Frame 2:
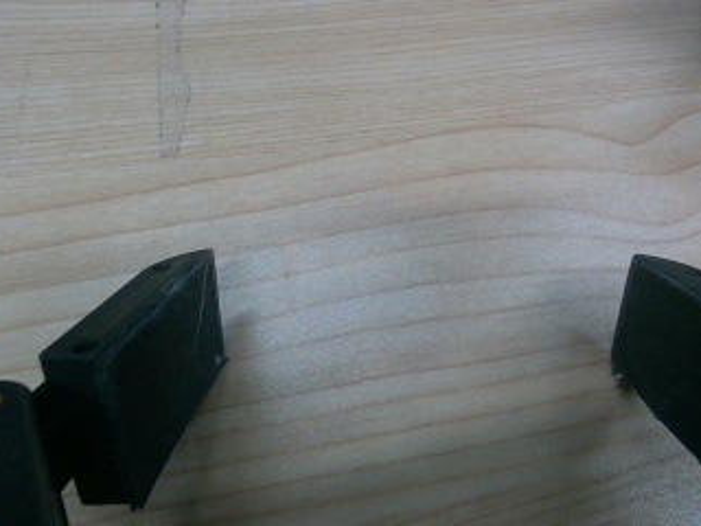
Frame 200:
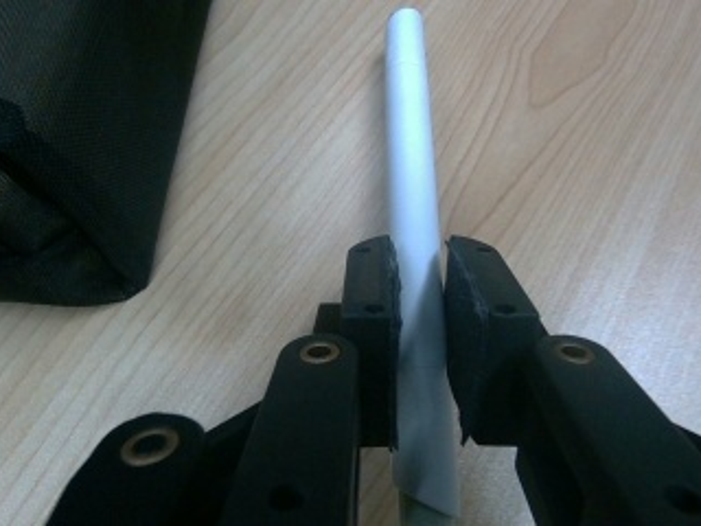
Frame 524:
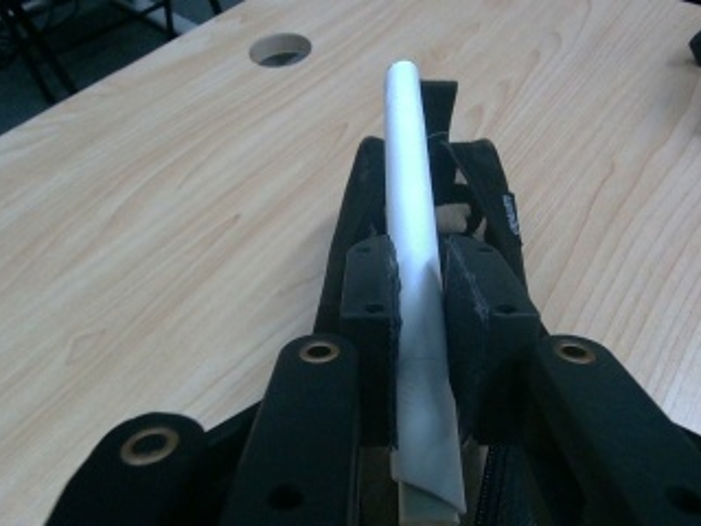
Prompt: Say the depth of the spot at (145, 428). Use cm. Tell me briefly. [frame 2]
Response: Looks like 7.1 cm.

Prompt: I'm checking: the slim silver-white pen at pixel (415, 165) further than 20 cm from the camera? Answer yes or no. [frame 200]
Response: No

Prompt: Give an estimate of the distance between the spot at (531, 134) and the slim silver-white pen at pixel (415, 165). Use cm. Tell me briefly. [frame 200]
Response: Somewhere around 5.6 cm.

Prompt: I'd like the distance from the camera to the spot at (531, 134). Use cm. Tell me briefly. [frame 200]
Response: Around 14.6 cm.

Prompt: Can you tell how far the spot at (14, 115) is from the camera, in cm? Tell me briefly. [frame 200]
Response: Around 8.8 cm.

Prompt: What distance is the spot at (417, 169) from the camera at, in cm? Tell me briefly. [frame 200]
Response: The depth is 11.2 cm.

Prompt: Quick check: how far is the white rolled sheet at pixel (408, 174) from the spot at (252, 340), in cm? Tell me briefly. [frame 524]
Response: It's about 12.4 cm.

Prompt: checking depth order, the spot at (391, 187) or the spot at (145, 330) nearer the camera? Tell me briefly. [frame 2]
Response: Going with the spot at (145, 330).

